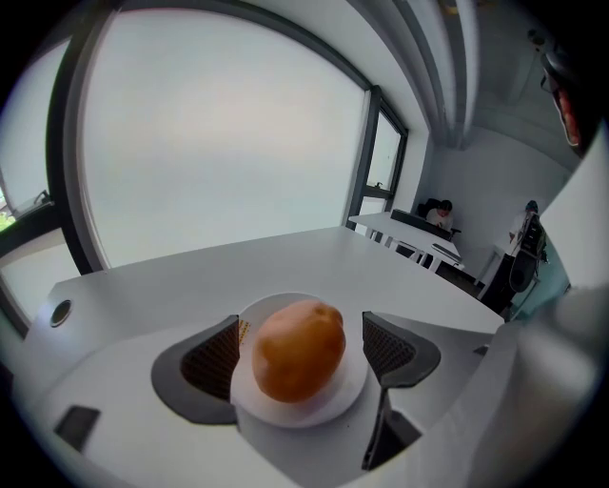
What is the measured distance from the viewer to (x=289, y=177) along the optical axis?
0.752m

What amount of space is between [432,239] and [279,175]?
938 mm

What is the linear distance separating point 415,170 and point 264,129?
1.740 m

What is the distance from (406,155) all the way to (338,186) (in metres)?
1.208

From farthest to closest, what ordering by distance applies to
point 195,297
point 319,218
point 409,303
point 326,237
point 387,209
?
point 387,209 > point 319,218 > point 326,237 > point 409,303 > point 195,297

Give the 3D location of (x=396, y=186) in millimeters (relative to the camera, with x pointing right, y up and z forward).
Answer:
(1166, 746, 1569)

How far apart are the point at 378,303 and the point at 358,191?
1082 millimetres

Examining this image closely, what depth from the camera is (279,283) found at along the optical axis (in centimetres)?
26.1

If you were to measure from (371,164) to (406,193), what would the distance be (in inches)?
30.25

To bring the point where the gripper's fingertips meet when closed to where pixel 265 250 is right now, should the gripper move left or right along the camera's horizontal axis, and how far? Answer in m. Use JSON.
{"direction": "left", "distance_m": 0.107}

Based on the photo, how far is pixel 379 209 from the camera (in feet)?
5.309

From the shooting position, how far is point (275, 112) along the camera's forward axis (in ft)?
1.742

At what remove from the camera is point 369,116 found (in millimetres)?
834

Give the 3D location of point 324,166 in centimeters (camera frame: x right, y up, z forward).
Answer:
(13.5, 51.9, 87.1)

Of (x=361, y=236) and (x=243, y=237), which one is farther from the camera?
(x=243, y=237)

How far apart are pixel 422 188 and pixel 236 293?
2.432 meters

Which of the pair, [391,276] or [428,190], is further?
[428,190]

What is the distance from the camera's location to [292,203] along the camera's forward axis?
845mm

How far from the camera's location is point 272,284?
25.7 cm

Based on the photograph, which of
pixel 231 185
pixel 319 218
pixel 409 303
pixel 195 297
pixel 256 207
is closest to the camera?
pixel 195 297

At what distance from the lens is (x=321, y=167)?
0.855m

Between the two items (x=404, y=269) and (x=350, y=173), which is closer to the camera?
(x=404, y=269)

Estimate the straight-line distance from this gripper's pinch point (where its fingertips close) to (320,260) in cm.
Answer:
23.8

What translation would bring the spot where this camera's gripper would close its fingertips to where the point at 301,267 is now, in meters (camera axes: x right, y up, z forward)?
(-0.015, 0.004, 0.204)

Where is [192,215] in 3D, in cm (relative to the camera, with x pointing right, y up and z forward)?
(-47.7, 12.5, 51.9)

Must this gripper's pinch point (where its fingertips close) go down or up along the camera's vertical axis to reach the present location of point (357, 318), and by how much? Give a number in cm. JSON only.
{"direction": "down", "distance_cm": 6.6}

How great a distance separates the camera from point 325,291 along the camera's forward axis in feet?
0.852
